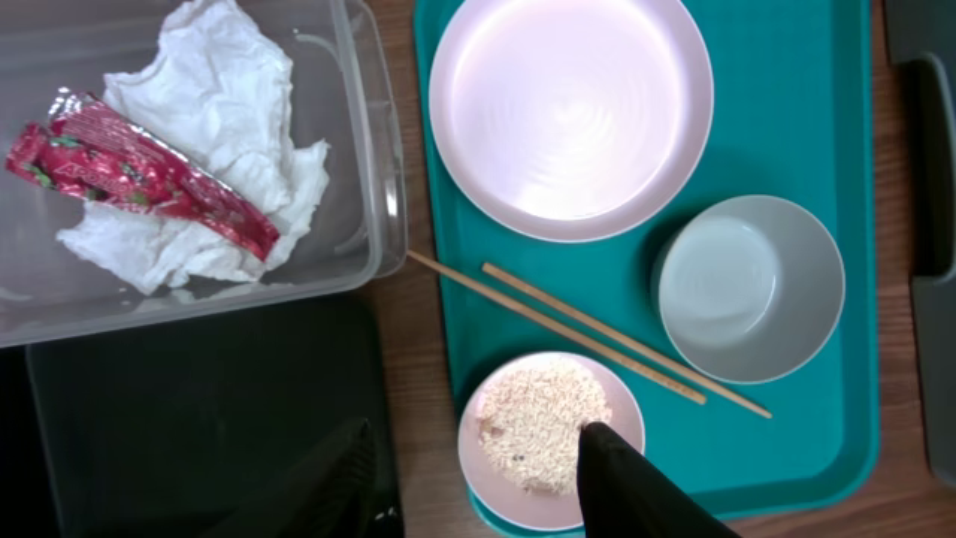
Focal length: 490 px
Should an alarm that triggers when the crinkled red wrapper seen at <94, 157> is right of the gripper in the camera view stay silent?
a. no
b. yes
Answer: b. yes
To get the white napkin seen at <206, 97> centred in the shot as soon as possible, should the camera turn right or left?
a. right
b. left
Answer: b. left
